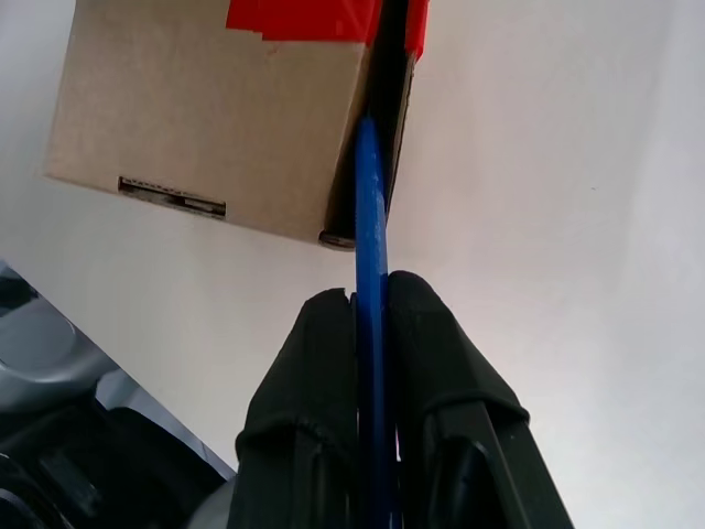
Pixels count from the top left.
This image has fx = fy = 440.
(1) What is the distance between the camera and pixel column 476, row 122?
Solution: 15.4 centimeters.
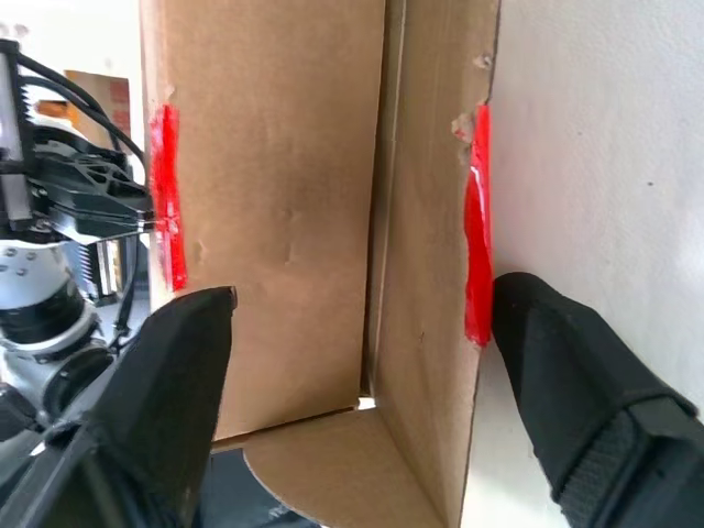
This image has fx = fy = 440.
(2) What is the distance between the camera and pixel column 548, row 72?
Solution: 8.4 centimeters.
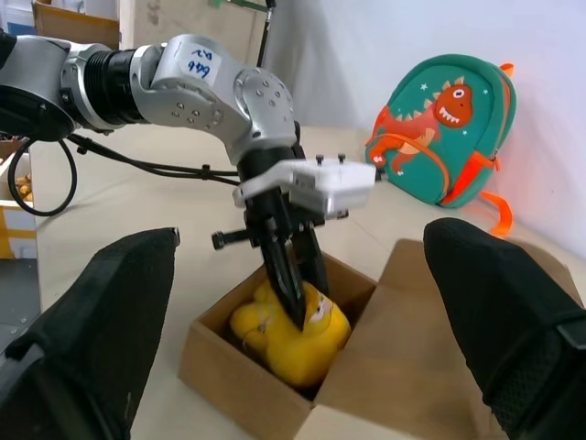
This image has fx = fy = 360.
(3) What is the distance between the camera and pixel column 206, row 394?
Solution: 23.3 centimeters.
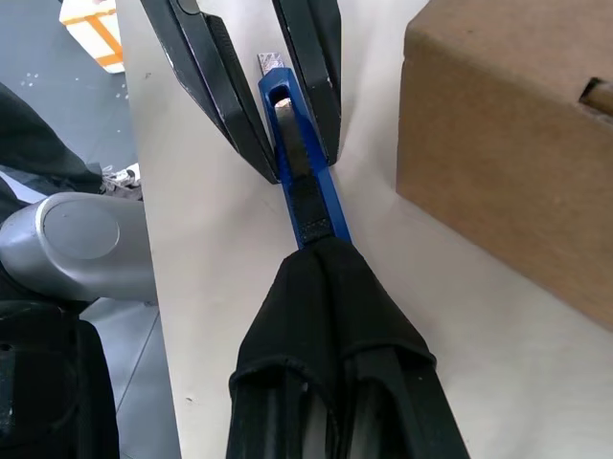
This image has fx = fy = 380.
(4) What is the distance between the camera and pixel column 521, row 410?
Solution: 8.4 centimeters.
